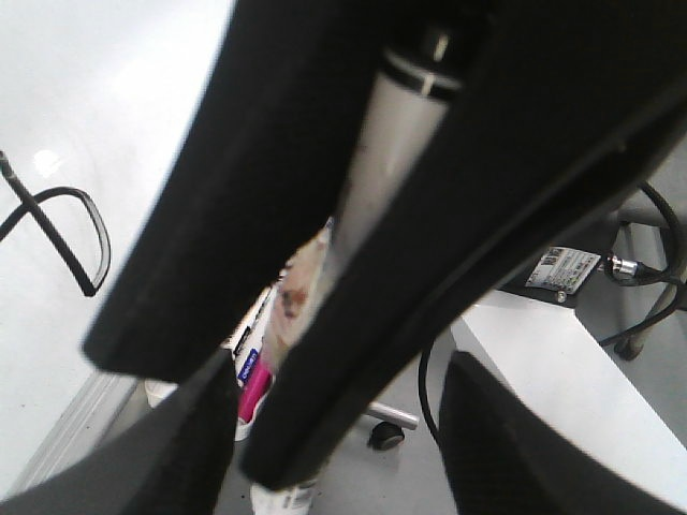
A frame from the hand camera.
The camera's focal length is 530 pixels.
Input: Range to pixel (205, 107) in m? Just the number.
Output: 0.065
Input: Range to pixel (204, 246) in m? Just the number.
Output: 0.062
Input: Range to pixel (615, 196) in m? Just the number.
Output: 0.069
